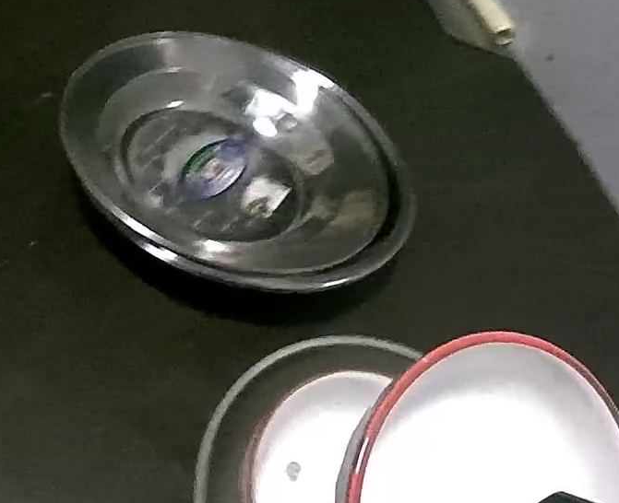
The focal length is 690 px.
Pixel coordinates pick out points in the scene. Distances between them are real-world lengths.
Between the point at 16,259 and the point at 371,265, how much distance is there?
151 millimetres

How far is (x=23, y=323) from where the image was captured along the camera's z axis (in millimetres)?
252

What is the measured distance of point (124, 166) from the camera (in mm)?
304

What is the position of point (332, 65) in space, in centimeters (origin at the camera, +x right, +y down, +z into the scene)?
(1.4, -12.6, 45.3)

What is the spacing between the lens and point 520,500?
168mm

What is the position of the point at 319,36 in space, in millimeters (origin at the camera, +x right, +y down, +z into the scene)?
(5, -153, 471)

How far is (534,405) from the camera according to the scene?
170 mm

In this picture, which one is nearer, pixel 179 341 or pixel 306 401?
pixel 306 401

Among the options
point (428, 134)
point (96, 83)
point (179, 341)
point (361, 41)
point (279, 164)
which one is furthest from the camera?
point (361, 41)

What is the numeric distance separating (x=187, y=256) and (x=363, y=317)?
0.096 m

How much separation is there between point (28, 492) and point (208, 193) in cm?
15.9

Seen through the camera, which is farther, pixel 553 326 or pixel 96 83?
pixel 553 326

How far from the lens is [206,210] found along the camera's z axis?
12.25 inches

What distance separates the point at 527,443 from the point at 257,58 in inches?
10.32

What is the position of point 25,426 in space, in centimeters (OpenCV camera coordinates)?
(-10.3, 5.8, 22.7)

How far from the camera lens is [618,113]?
50.4 centimetres

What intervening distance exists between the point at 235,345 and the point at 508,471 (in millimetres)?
144

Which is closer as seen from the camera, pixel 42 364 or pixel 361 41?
pixel 42 364

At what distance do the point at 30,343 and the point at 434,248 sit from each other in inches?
8.57

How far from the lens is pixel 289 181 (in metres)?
0.345

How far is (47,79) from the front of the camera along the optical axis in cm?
34.3

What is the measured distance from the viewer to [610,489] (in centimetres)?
16.3

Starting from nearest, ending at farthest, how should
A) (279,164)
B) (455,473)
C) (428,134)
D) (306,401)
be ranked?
1. (455,473)
2. (306,401)
3. (279,164)
4. (428,134)
